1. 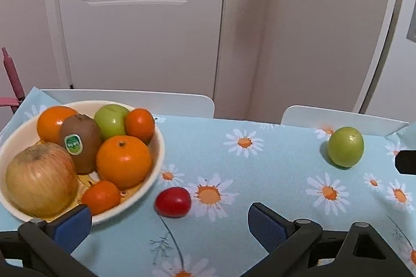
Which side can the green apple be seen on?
Right
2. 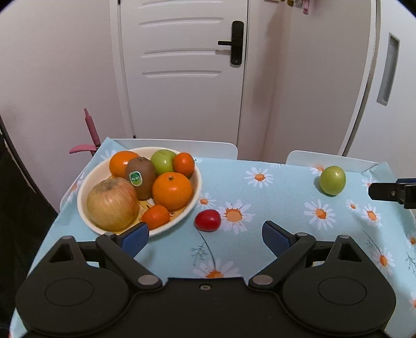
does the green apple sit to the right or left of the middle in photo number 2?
Right
